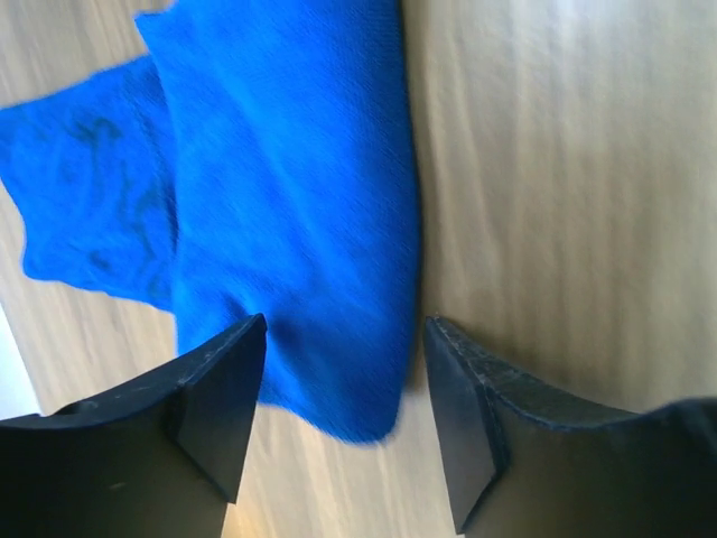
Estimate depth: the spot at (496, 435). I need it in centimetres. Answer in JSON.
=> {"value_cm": 7.4}
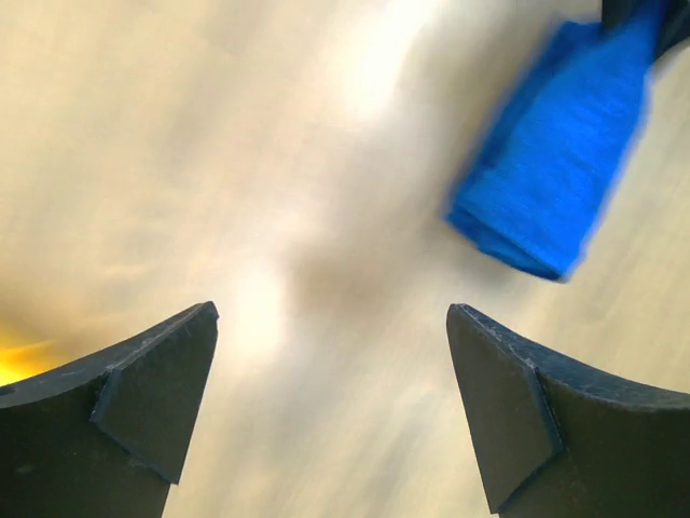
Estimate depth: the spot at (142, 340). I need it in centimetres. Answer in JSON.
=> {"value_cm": 10.6}
